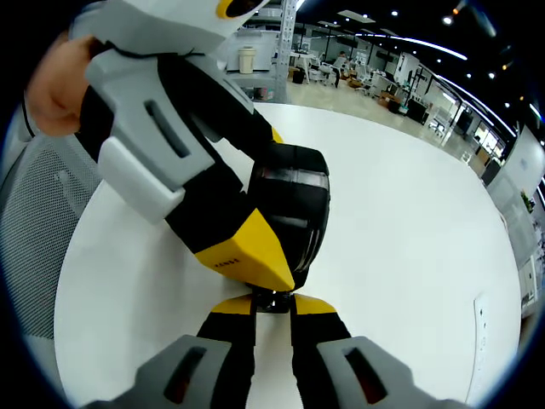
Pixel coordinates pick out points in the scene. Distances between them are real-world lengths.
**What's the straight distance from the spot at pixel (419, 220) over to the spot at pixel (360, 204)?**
100 millimetres

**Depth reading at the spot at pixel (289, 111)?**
337 millimetres

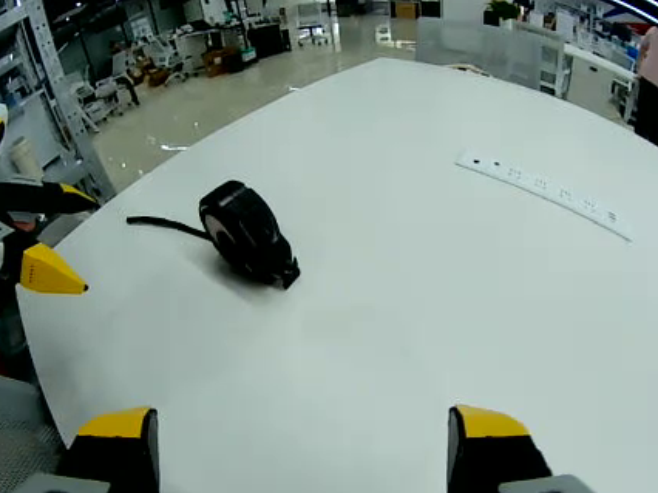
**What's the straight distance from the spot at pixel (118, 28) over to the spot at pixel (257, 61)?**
2775 millimetres

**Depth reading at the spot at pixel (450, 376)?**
228 millimetres

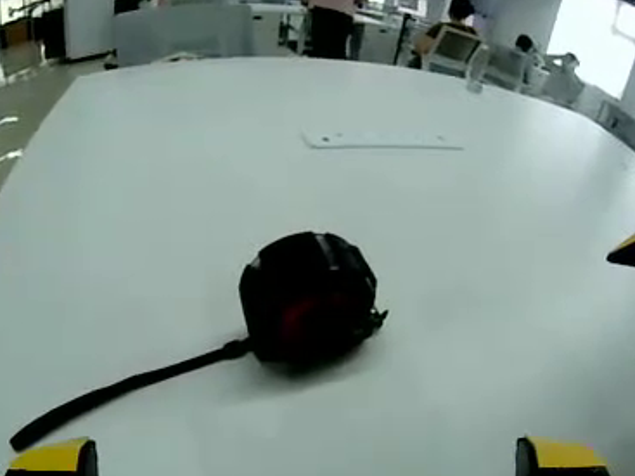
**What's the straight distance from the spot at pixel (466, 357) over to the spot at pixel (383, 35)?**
3831 millimetres

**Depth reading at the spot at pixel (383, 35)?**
3350 millimetres

